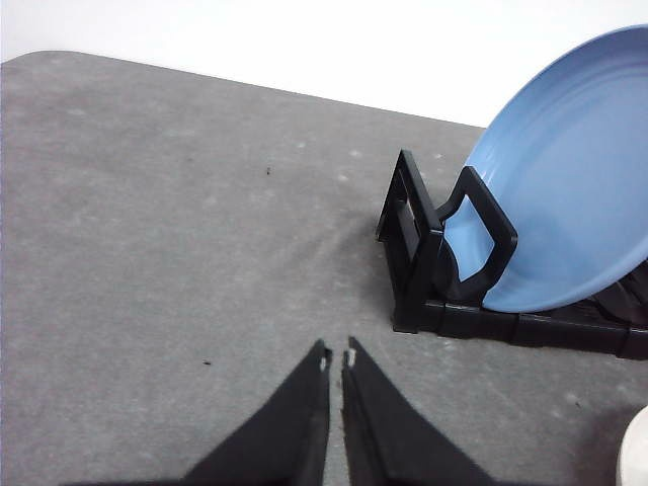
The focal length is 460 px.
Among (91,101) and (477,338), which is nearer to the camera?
(477,338)

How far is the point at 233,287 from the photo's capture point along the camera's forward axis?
1.017ft

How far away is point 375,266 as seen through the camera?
1.188 feet

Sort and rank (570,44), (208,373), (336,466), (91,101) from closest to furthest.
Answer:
(336,466) < (208,373) < (91,101) < (570,44)

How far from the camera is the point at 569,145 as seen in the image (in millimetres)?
334

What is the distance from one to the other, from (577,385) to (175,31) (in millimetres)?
660

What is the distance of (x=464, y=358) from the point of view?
295 mm

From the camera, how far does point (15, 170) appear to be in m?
0.380

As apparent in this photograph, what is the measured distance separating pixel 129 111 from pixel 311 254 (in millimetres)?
316

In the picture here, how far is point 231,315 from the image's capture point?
287mm

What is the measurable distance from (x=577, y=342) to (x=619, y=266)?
10.9cm

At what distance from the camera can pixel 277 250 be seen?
0.356m

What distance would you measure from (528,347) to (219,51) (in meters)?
0.587

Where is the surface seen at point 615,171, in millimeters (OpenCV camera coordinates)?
(172, -44, 286)

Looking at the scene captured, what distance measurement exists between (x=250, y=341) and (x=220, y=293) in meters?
0.047

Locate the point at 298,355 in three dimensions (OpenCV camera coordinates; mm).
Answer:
(-23, 67, 270)

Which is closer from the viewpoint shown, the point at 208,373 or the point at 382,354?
the point at 208,373

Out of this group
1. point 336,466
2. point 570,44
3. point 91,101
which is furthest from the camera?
point 570,44

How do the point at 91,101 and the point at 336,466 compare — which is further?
the point at 91,101

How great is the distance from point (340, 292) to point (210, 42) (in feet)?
1.662

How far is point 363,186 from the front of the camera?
1.574 ft

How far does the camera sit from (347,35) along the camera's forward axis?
0.660 m

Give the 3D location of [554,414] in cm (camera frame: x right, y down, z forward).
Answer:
(12.7, 10.1, 27.0)
